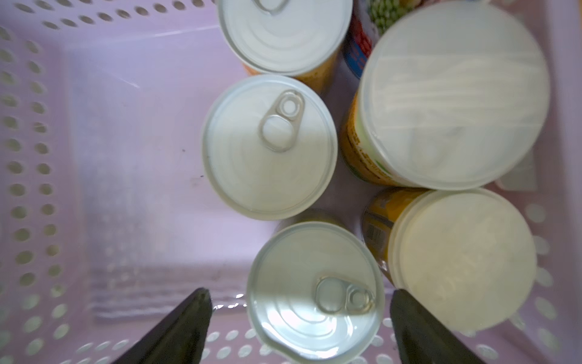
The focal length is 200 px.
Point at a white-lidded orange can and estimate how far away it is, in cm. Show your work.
Position in the image: (283, 37)
Endpoints: (230, 47), (339, 47)
Apparent size = 339 - 230 = 109 px
Actual size ≈ 6.1 cm
Depth = focal length * actual size / apparent size = 200 * 6.1 / 109 = 11.2 cm
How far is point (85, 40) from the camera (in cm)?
17.8
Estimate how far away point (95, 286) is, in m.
0.18
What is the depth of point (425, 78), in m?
0.09
